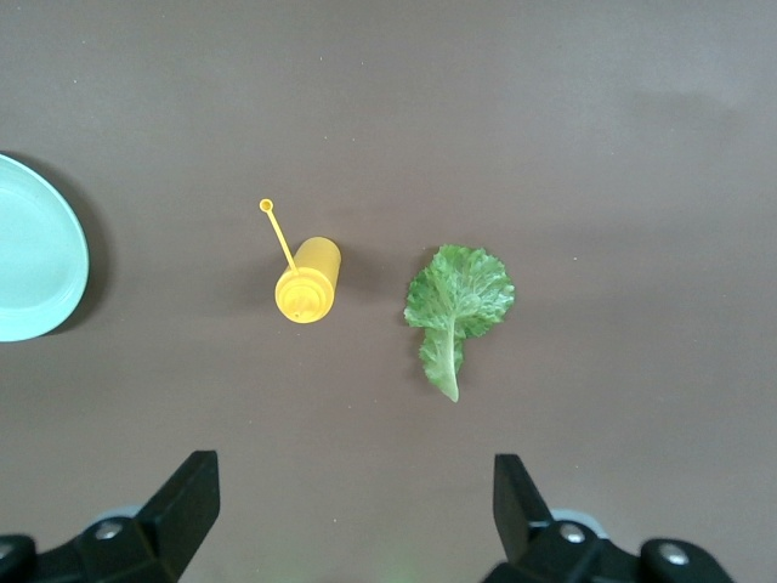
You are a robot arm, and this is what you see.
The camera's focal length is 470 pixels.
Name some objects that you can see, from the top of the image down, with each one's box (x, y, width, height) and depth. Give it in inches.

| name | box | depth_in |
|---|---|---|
| turquoise plate | [0, 155, 89, 186] | 19.3 |
| yellow cup with straw | [260, 199, 81, 124] | 14.4 |
| green lettuce leaf | [404, 245, 111, 157] | 20.2 |

